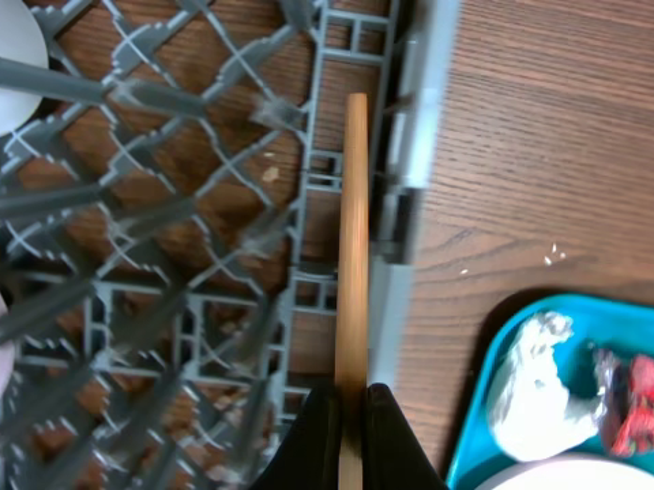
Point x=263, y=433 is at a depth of 28.3 centimeters.
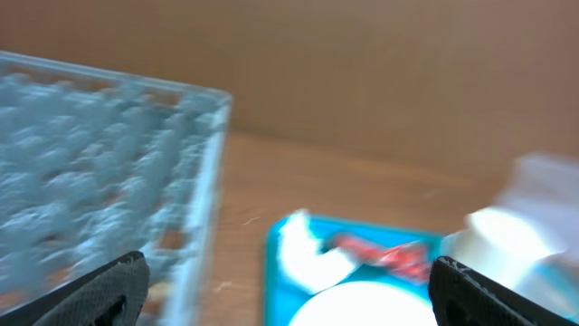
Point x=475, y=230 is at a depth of 32.8 centimeters.
